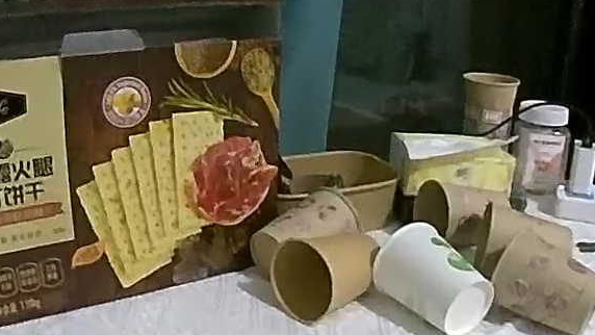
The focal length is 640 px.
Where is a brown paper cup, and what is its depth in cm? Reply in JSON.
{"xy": [322, 276], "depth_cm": 53.3}
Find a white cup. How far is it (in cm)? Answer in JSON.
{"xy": [420, 272], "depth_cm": 50.6}
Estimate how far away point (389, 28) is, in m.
1.52
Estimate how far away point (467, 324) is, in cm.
50.7
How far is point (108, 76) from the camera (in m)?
0.45
